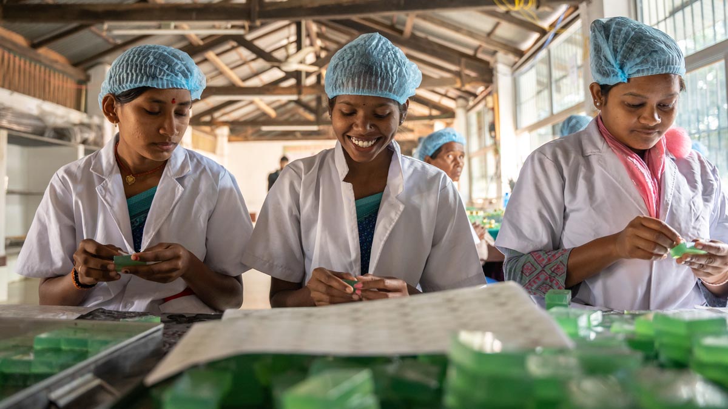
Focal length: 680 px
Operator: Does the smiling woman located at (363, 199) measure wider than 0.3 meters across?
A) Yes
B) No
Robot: A
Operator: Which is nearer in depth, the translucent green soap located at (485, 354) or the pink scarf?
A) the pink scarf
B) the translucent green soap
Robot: B
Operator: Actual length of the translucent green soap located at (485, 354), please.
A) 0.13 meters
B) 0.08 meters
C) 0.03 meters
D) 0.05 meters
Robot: B
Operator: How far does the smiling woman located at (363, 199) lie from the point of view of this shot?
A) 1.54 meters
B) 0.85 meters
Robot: A
